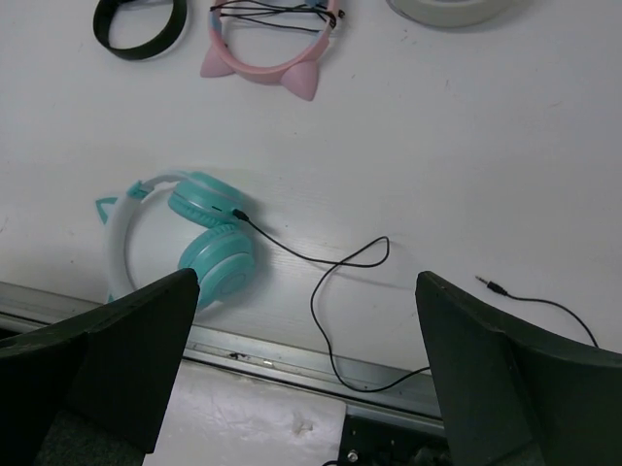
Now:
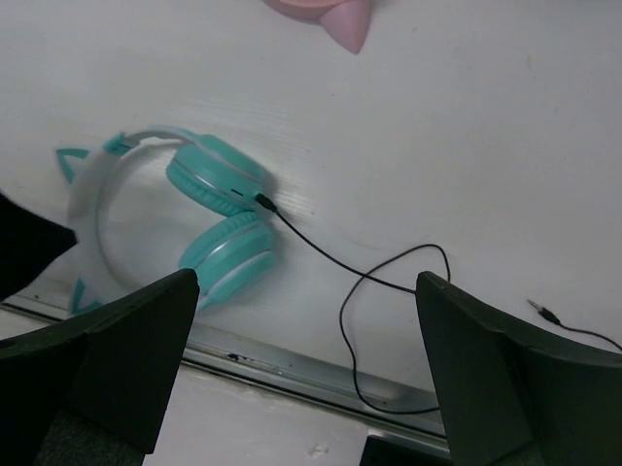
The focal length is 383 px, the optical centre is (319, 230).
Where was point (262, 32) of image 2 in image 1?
[240, 96]
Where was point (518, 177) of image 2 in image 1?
[452, 174]
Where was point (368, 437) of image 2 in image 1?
[347, 415]
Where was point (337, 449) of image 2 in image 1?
[321, 427]
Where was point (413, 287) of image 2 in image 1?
[374, 277]
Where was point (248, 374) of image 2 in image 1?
[246, 368]
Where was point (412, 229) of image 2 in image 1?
[368, 228]
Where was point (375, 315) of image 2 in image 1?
[344, 304]
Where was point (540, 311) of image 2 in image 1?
[488, 284]
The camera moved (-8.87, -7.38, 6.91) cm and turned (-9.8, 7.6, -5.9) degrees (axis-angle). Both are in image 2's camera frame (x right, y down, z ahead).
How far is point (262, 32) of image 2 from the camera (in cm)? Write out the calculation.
Match in image 1: (240, 96)
Lens distortion: small
Corrected for the turn = (240, 96) rotated by (9.8, -7.6, 5.9) degrees = (196, -1)
Disparity in x = 196 - 262 = -66 px
Pixels from centre = 196 - 319 = -123 px
Depth = (focal length * move right - pixels from centre * move ahead) / disparity = (383 * (-8.87) - (-123) * 6.91) / (-66) = (-3397.21 - (-849.93)) / (-66) = -2547.28 / (-66) = 38.6 cm
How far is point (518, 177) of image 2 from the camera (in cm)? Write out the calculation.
Match in image 1: (452, 174)
Lens distortion: small
Corrected for the turn = (452, 174) rotated by (9.8, -7.6, 5.9) degrees = (409, 120)
Disparity in x = 409 - 518 = -109 px
Pixels from centre = 409 - 319 = 90 px
Depth = (focal length * move right - pixels from centre * move ahead) / disparity = (383 * (-8.87) - 90 * 6.91) / (-109) = (-3397.21 - 621.9) / (-109) = -4019.11 / (-109) = 36.9 cm
